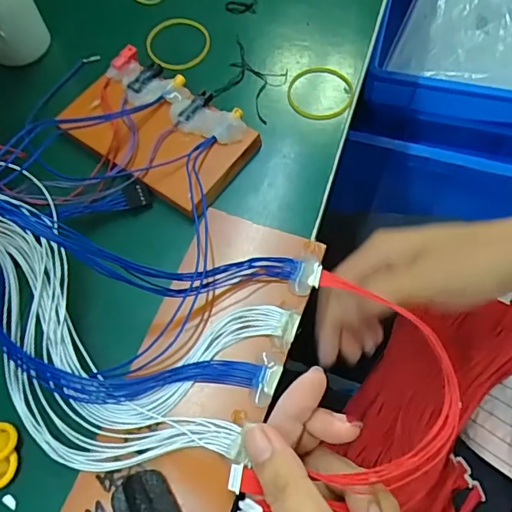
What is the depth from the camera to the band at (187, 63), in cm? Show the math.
Edge pixels: (145, 44), (211, 44)
True size across the line of sight ≈ 4.9 cm
Size in the image = 211 - 145 = 66 px
Focal length ≈ 500 px
Depth = focal length * true size / size in the image = 500 * 4.9 / 66 = 37.1 cm
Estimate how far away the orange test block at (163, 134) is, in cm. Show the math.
Edge pixels: (95, 81), (234, 176)
True size across the line of sight ≈ 10.9 cm
Size in the image = sqrt((234 - 95)^2 + (176 - 81)^2) = 168 px
Depth = focal length * true size / size in the image = 500 * 10.9 / 168 = 32.4 cm
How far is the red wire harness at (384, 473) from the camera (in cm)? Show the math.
Edge pixels: (359, 286), (260, 498)
True size across the line of sight ≈ 11.7 cm
Size in the image = sqrt((359 - 260)^2 + (498 - 286)^2) = 234 px
Depth = focal length * true size / size in the image = 500 * 11.7 / 234 = 25.0 cm
